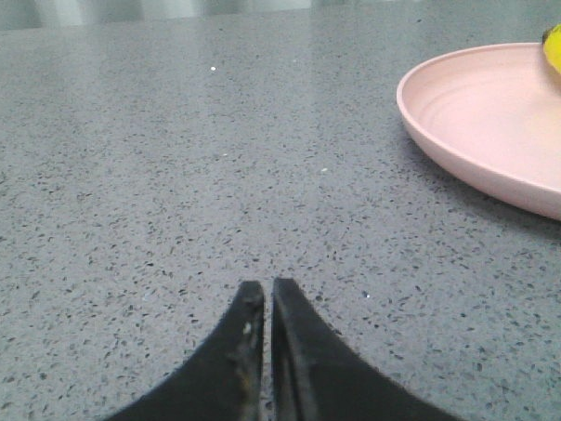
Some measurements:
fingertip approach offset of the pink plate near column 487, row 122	182 millimeters
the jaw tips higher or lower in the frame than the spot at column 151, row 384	higher
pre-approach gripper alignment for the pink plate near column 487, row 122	right 139 millimeters and up 20 millimeters
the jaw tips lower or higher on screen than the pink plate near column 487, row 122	lower
